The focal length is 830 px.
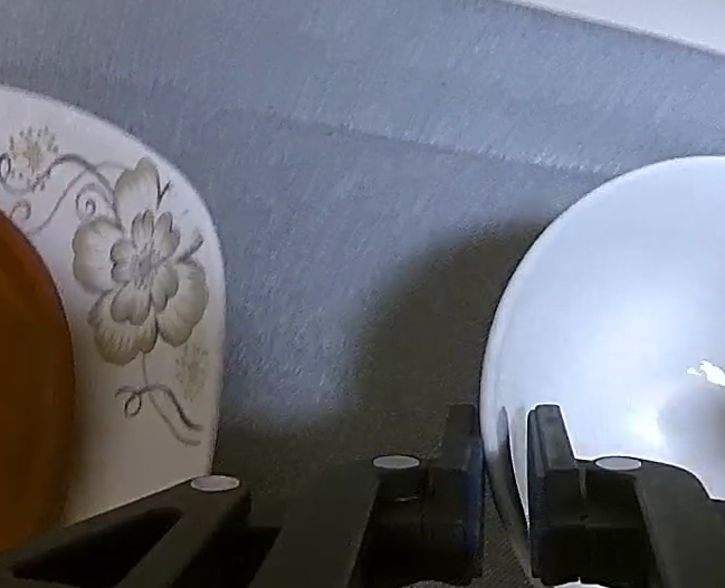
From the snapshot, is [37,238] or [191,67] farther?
[191,67]

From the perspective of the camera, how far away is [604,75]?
303mm

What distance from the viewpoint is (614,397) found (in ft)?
0.599

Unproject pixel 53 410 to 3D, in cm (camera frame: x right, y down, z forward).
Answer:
(-7.8, 3.0, 19.7)

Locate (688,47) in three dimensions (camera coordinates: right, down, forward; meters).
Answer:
(0.134, -0.103, 0.316)

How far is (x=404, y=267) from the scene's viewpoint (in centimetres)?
25.4

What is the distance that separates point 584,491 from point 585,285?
7.1cm

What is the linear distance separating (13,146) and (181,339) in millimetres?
88

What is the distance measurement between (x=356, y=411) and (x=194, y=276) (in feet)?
0.195

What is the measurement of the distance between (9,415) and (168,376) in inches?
1.84

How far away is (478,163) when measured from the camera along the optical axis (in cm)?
27.7

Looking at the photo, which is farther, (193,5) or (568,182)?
(193,5)

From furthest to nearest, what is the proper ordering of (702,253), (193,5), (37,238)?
(193,5) > (37,238) > (702,253)

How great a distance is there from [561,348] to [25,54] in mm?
227

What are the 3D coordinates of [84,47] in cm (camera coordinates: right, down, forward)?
(-10.7, -8.9, 29.0)

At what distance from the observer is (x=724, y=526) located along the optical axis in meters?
0.082

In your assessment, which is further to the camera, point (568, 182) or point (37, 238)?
point (568, 182)

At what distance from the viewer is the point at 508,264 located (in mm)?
256

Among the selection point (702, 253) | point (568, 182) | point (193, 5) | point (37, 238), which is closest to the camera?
point (702, 253)

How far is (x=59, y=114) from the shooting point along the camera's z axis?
0.229 meters

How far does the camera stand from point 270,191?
26.7 cm

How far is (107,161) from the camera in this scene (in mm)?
223

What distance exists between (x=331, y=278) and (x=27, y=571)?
0.179 meters
